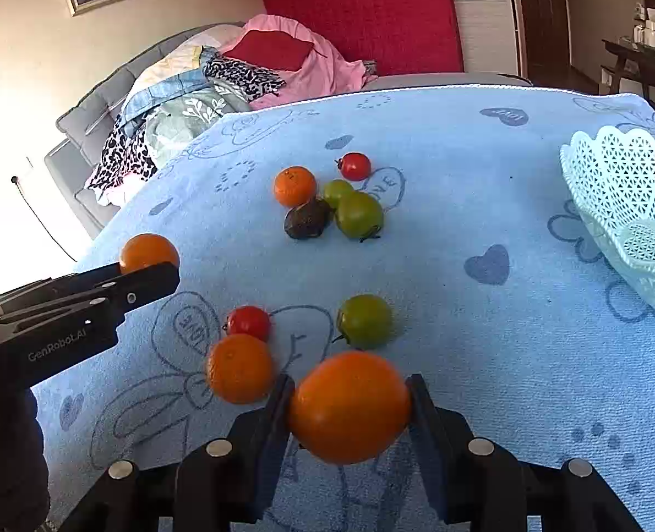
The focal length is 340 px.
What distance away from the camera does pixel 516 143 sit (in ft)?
0.990

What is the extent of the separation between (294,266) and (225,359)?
0.101 metres

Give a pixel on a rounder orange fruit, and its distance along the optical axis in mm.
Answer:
(349, 407), 94 mm

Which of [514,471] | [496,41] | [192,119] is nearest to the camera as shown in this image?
[514,471]

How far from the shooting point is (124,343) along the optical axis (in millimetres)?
239

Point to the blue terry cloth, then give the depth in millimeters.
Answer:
(488, 389), 148 millimeters

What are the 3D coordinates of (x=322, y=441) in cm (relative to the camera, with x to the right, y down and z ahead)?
(-0.2, 5.3, 9.3)

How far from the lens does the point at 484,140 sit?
0.320m

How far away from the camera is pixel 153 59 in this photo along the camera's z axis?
157.7 cm

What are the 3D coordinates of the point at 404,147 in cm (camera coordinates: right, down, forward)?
(8.1, -13.0, 34.4)

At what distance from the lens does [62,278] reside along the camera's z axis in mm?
162

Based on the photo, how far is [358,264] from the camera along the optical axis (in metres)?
0.236

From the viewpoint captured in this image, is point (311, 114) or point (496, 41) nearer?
point (311, 114)

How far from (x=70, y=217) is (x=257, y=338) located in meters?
1.798

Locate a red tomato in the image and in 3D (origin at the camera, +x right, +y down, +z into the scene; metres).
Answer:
[247, 321], at (-0.048, 0.033, 0.199)

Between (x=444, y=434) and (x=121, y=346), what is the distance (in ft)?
0.849

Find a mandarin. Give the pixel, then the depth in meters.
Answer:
(240,369), 0.165 meters

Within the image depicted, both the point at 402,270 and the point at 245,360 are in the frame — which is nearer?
the point at 245,360

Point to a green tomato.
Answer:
(364, 321)

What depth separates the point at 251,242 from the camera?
28.7cm

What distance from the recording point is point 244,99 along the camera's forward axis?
1143 mm

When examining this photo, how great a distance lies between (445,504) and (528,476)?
0.93 inches
